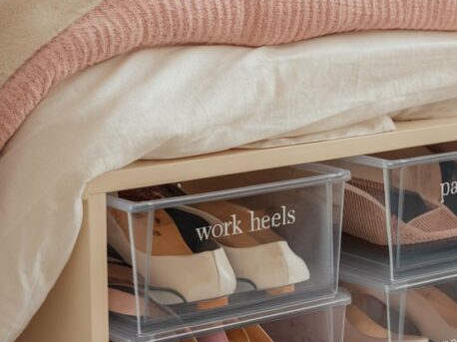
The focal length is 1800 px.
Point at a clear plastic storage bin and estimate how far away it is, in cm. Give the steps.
Position in the image: (223, 245)
Edges: (111, 272), (339, 216)
Size in the image = sqrt((339 - 111)^2 + (272 - 216)^2) = 235 px
True size: about 23.8 cm
Distance = focal length * true size / size in the image = 1800 * 23.8 / 235 = 182.3 cm
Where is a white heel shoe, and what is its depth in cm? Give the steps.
Position in the image: (173, 259)
Edges: (107, 220), (229, 293)
Size in the image = sqrt((229 - 107)^2 + (293 - 220)^2) = 142 px
True size: about 14.2 cm
Distance = focal length * true size / size in the image = 1800 * 14.2 / 142 = 180.0 cm
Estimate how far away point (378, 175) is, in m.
1.923
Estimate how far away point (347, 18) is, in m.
1.906
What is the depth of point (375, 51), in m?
1.911
